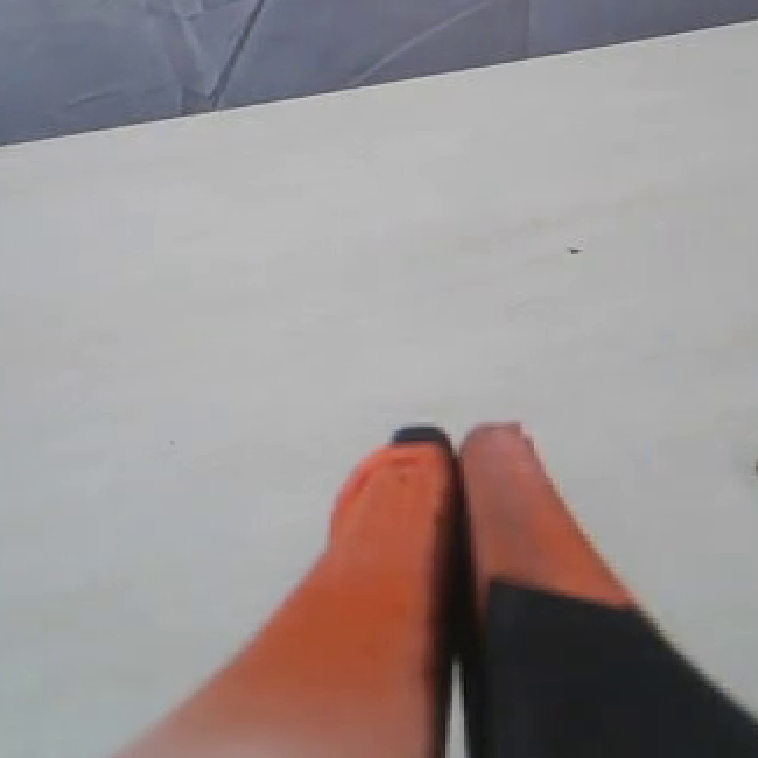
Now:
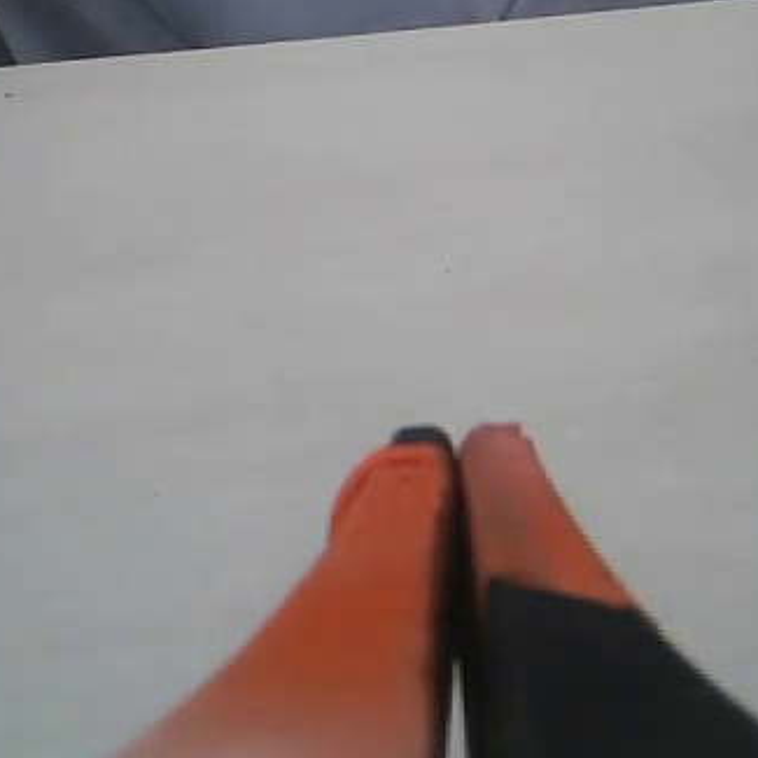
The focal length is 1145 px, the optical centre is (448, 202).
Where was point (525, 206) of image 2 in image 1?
[245, 352]
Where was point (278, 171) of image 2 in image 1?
out of view
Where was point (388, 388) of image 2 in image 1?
[112, 597]
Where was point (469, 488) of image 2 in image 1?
on the gripper
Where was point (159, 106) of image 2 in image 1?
out of view
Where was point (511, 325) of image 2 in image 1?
[232, 504]
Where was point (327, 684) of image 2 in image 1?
on the gripper
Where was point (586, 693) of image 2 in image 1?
on the gripper
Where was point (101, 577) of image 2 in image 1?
out of view
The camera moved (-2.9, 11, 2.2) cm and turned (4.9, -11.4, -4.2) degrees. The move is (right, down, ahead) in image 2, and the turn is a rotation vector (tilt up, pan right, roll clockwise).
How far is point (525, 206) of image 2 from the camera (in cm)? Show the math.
In image 1: (245, 352)
Lens distortion: small
Without the rotation = (245, 352) rotated by (-4.9, 11.4, 4.2) degrees = (460, 443)
Parallax in y = 443 − 206 = 237 px
Pixels from centre = 443 − 202 = 241 px
Depth = (focal length × move down − pixels from centre × move ahead) ÷ parallax = (1145 × 11 − 241 × 2.2) ÷ 237 = (12595 − 530.2) ÷ 237 = 12064.8 ÷ 237 = 50.9 cm
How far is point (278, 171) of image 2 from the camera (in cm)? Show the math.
In image 1: out of view, so can't triangulate
Estimated depth ≈ 55.0 cm
